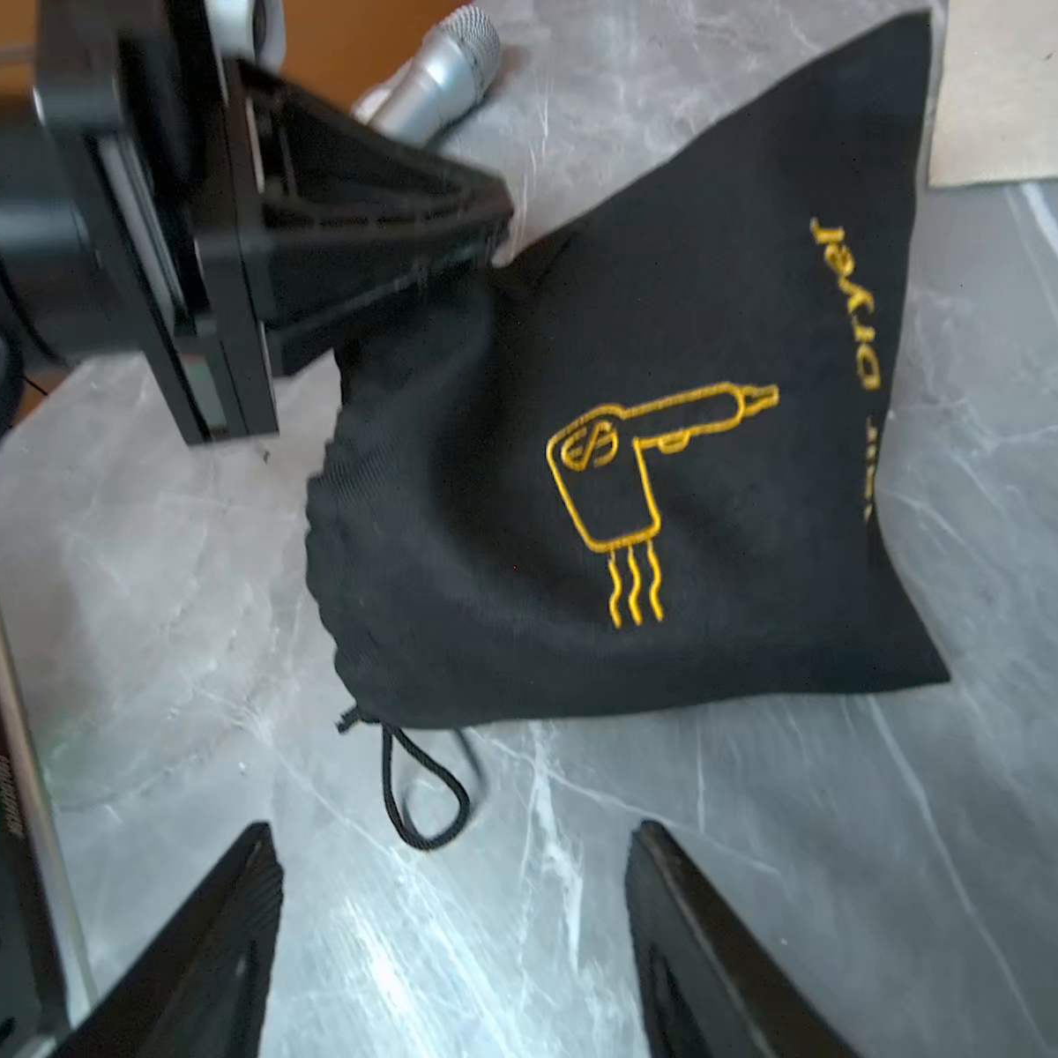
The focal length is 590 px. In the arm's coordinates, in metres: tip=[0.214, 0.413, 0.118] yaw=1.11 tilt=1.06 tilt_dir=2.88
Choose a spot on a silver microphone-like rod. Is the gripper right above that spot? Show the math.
Silver microphone-like rod: pixel (442, 63)
Going straight down, the gripper lands at: (574, 884)
Gap right in the picture: about -0.031 m
Gap up in the picture: about 0.414 m
Picture right, in the arm's axes = (cos(yaw), sin(yaw)) = (cos(1.11), sin(1.11)) = (0.445, 0.896)
Picture up, in the arm's axes = (-sin(yaw), cos(yaw)) = (-0.896, 0.445)
Move = gap right * picture right + gap up * picture up = -0.031 * (0.445, 0.896) + 0.414 * (-0.896, 0.445) = (-0.385, 0.156) m
New position = tip + move = (0.214, 0.413) + (-0.385, 0.156) = (-0.171, 0.569) m
Distance to move = sqrt((-0.385)^2 + 0.156^2) = 0.415 m
Lined up (within 0.02 m)? 0.415 >= 0.02, so no
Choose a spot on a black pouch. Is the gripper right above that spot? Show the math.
Black pouch: pixel (680, 368)
Going straight down, the gripper lands at: (574, 884)
Gap right in the picture: about 0.056 m
Gap up in the picture: about 0.119 m
Picture right, in the arm's axes = (cos(yaw), sin(yaw)) = (cos(1.11), sin(1.11)) = (0.445, 0.896)
Picture up, in the arm's axes = (-sin(yaw), cos(yaw)) = (-0.896, 0.445)
Move = gap right * picture right + gap up * picture up = 0.056 * (0.445, 0.896) + 0.119 * (-0.896, 0.445) = (-0.082, 0.103) m
New position = tip + move = (0.214, 0.413) + (-0.082, 0.103) = (0.132, 0.516) m
Distance to move = sqrt((-0.082)^2 + 0.103^2) = 0.132 m
Lined up (within 0.02 m)? 0.132 >= 0.02, so no
